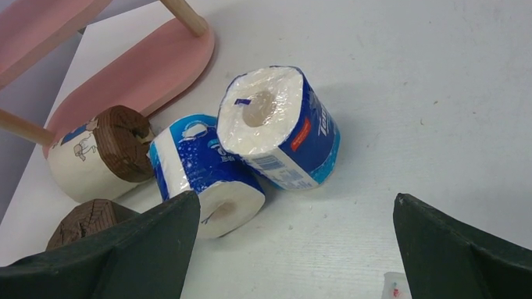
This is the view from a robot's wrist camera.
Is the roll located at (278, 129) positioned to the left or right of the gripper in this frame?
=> The roll located at (278, 129)? left.
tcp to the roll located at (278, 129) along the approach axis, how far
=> About 5.6 inches along the axis.
